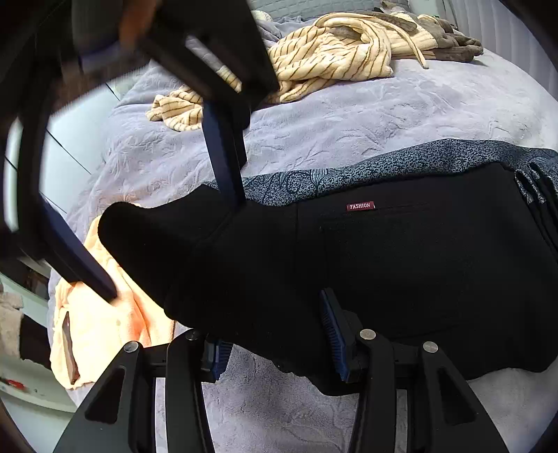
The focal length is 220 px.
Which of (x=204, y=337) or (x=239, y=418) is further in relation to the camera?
(x=239, y=418)

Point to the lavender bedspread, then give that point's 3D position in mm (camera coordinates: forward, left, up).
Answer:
(331,118), at (221, -60, 137)

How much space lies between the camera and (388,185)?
15.5 centimetres

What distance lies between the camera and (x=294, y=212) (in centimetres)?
17.1

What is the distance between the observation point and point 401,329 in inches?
4.21

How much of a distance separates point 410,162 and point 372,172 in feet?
0.120

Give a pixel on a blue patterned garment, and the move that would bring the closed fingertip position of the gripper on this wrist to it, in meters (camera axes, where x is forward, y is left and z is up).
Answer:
(349, 174), offset (0.035, -0.057, 0.085)

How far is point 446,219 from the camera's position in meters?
0.126

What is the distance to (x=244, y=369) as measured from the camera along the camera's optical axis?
0.469ft

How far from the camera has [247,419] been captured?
0.121 metres

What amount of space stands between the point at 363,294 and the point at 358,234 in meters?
0.043

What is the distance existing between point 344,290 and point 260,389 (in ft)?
0.323

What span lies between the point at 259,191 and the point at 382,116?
6.41 inches

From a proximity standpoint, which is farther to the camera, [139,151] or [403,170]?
[139,151]

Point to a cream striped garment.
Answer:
[331,52]

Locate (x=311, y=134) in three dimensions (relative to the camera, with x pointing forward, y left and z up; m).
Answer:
(0.220, -0.035, 0.113)

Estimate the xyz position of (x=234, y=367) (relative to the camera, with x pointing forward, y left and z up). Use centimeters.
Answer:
(14.6, 3.6, -10.5)

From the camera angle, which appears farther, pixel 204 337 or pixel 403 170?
pixel 403 170

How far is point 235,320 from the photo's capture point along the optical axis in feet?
0.255

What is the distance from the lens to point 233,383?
0.139m
